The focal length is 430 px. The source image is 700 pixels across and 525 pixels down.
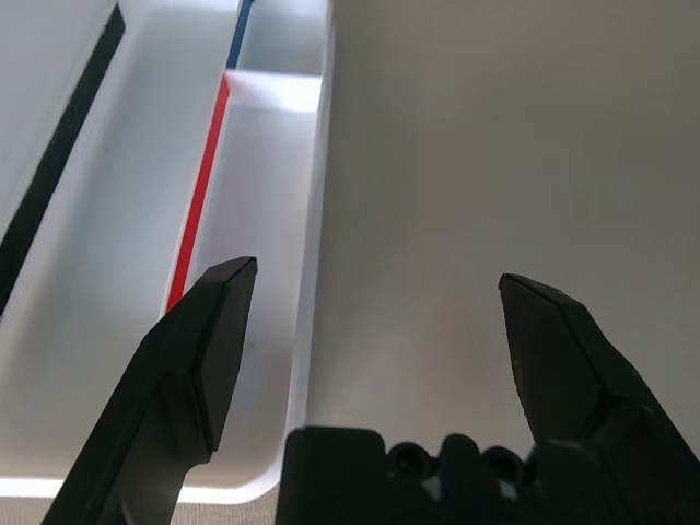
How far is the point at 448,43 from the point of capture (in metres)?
0.220

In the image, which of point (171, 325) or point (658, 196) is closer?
point (171, 325)

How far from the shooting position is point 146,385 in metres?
0.070

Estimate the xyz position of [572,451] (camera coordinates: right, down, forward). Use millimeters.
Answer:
(33, 27, 62)

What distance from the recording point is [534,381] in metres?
0.097

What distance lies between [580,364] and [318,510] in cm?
5.6

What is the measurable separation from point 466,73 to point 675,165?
0.346ft

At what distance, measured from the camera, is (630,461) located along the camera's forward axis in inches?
2.77

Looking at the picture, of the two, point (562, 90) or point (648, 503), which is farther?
point (562, 90)

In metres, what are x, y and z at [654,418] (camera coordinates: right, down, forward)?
(0.049, 0.025, 0.068)

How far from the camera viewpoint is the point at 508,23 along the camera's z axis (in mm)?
230

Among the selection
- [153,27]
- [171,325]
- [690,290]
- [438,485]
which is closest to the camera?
[438,485]

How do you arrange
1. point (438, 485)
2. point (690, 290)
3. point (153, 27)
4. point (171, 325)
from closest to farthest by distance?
point (438, 485), point (171, 325), point (690, 290), point (153, 27)

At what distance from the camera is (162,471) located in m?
0.072

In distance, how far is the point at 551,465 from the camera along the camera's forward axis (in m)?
0.060

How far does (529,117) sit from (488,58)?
4.1cm

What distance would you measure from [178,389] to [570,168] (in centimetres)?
18.7

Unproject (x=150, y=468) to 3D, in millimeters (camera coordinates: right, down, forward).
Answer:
(-31, 32, 67)

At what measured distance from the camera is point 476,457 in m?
0.062

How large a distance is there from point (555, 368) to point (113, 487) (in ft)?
0.269

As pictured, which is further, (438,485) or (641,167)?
(641,167)

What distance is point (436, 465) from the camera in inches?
2.47

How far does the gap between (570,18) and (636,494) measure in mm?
253
